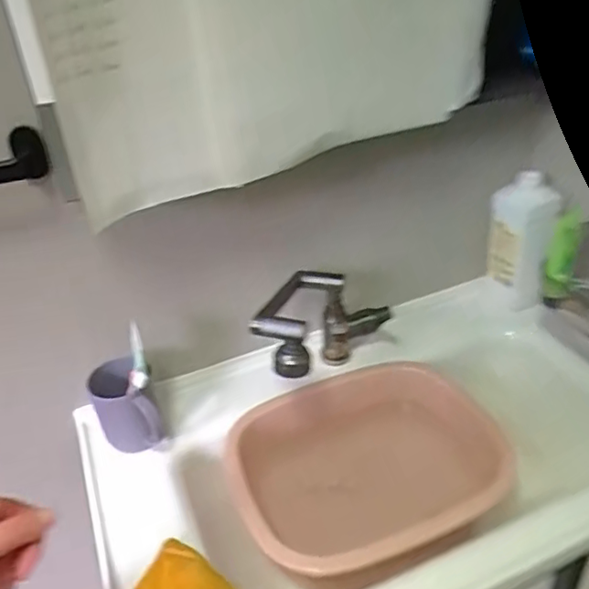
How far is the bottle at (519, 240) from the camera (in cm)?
92.6
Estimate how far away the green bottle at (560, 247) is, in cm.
81.5
